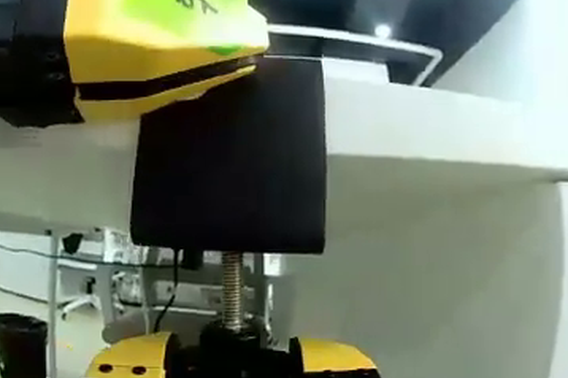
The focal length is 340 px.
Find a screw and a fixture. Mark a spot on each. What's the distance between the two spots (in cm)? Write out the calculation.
Screw: at (232, 288), depth ~ 9.7 cm
Fixture: at (232, 173), depth ~ 8.1 cm
Difference in the image plane ~ 3.4 cm
Depth difference = 9.7 - 8.1 = 1.6 cm
Straight-line distance = sqrt(difference in the image plane**2 + depth difference**2) = sqrt(3.4**2 + 1.6**2) = 3.8 cm
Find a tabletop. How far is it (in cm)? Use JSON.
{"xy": [429, 129], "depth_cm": 9.0}
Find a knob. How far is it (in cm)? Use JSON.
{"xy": [226, 367], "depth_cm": 8.9}
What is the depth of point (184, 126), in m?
0.084
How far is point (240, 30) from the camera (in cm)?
6.6
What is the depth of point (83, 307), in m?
2.322
